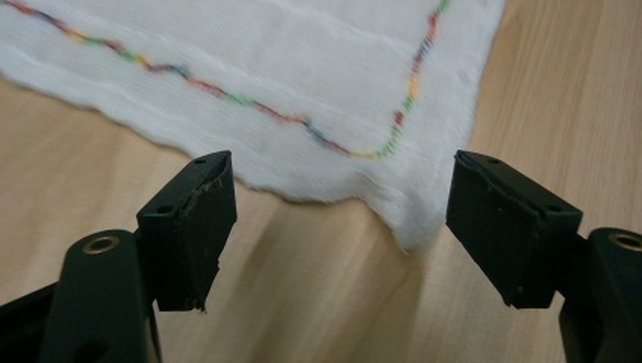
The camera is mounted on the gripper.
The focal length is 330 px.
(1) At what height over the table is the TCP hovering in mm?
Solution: ~23 mm
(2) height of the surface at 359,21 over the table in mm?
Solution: ~0 mm
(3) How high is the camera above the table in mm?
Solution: ~119 mm
